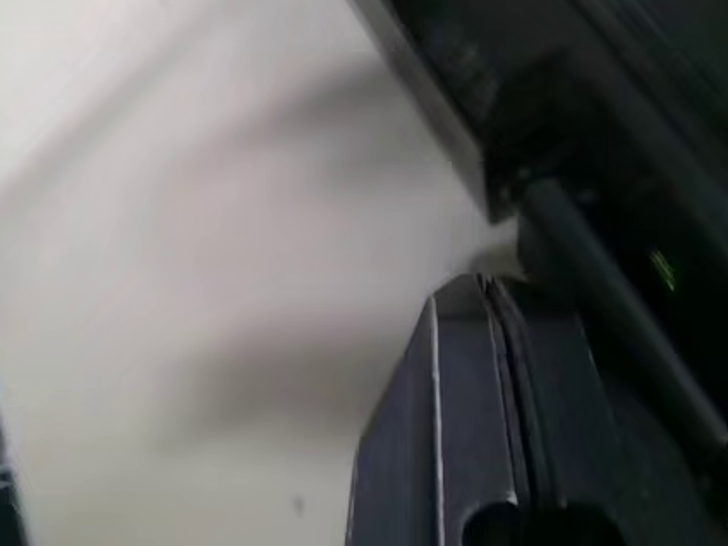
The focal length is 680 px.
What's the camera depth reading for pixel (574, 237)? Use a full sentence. The depth of pixel (574, 237) is 7.4 cm.
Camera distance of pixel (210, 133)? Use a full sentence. Pixel (210, 133) has a depth from the camera of 12.3 cm.
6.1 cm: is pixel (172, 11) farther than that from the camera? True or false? True.
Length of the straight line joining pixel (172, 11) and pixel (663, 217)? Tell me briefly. Straight-line distance, pixel (172, 11) to pixel (663, 217): 10.8 cm.
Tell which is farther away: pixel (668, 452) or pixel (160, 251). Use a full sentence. Of the pair pixel (668, 452) and pixel (160, 251), the one farther out is pixel (160, 251).
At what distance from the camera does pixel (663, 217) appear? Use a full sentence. Pixel (663, 217) appears at a camera distance of 6.9 cm.
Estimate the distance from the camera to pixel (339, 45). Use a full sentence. The distance from the camera to pixel (339, 45) is 11.9 cm.
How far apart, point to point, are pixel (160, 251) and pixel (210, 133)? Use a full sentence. In the real scene, pixel (160, 251) and pixel (210, 133) are separated by 2.3 cm, point to point.
